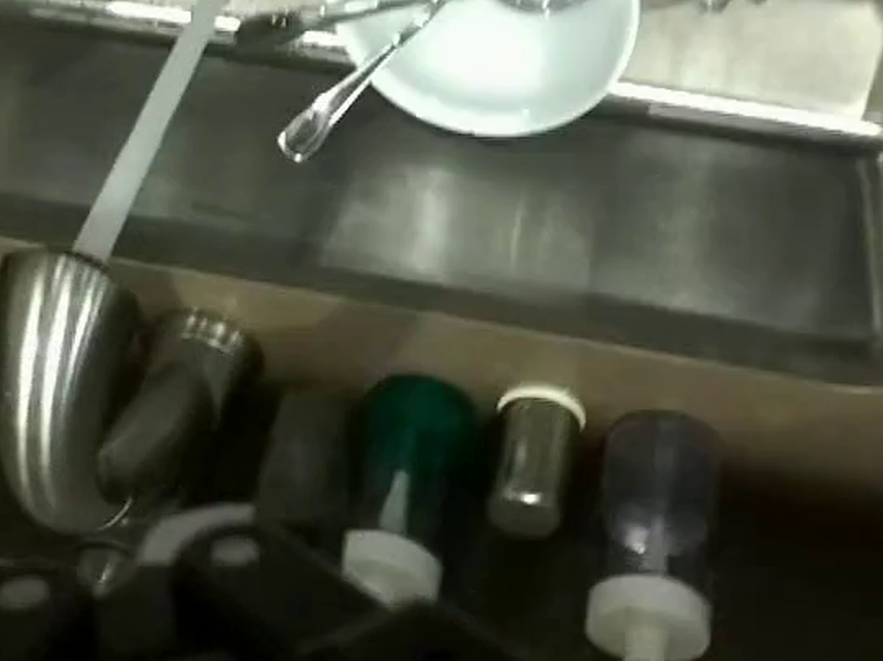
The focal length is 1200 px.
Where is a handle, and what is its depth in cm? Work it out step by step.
Pixel: (301, 141)
Edges: (285, 155), (432, 8)
Size in the image = √((432 - 285)² + (155 - 8)²) = 208 px
Physical size ≈ 10.8 cm
Distance from the camera = focal length · physical size / size in the image = 1200 · 10.8 / 208 = 62.3 cm
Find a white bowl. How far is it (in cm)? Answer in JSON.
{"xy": [503, 70], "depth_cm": 61.2}
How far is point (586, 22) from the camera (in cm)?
58.0
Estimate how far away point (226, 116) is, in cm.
64.8
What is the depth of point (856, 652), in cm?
58.8
